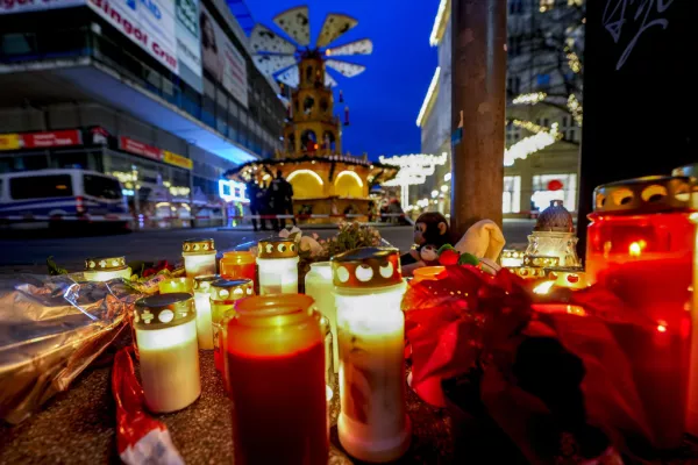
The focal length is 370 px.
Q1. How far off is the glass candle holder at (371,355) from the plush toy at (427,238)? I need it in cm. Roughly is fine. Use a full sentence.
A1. Taking depth into account, the plush toy at (427,238) and the glass candle holder at (371,355) are 52 cm apart.

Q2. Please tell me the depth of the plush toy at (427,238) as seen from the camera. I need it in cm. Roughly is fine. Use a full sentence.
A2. The range from the camera to the plush toy at (427,238) is 80 cm.

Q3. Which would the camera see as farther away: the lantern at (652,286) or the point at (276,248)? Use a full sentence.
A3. In this photo, of the lantern at (652,286) and the point at (276,248), the more distant one is the point at (276,248).

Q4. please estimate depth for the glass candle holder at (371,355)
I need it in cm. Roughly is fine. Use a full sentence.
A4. The estimated depth of the glass candle holder at (371,355) from the camera is 32 cm.

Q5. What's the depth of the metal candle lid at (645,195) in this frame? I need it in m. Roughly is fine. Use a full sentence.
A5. The estimated depth of the metal candle lid at (645,195) from the camera is 0.32 m.

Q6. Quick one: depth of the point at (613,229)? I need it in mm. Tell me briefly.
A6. The point at (613,229) sits 336 mm from the camera.

